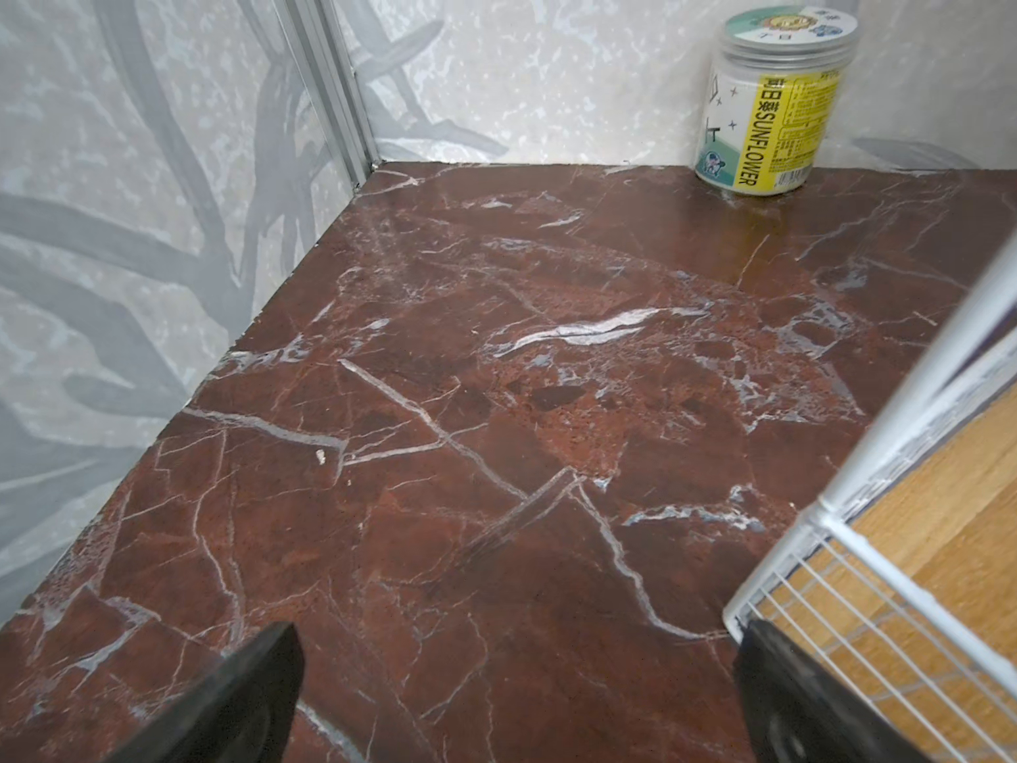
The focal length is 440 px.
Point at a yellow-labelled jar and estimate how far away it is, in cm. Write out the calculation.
Location: (785, 47)
Edge pixels: (709, 82), (829, 112)
Size in the image = √((829 − 709)² + (112 − 82)²) = 124 px
Real size ≈ 7.8 cm
Distance from the camera = focal length × real size ÷ size in the image = 440 × 7.8 ÷ 124 = 27.7 cm
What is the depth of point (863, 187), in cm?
31.5
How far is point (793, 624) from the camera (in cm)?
14.6
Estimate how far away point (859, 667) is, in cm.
14.0
